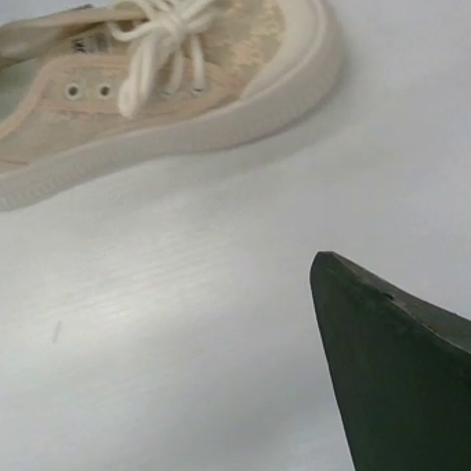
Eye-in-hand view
Which direction, right or left, do you sweep the ribbed sole to get it closer to the gripper, as the camera sees it? Answer: left
From the camera's view, is it false that the ribbed sole is to the right of the gripper? Answer: no
